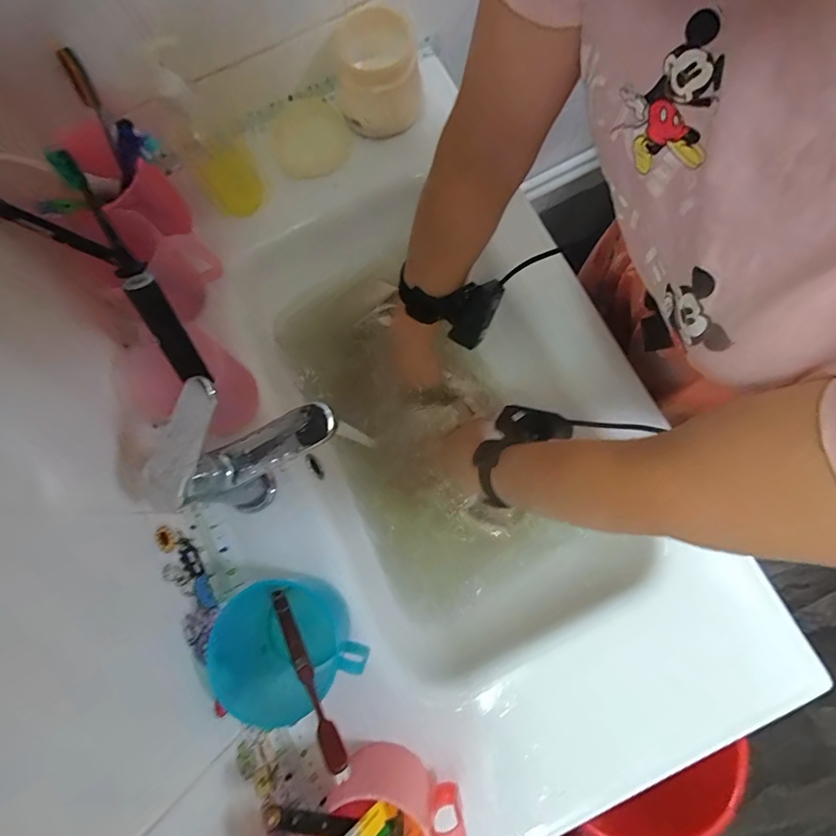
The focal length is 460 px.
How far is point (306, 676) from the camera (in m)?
0.359
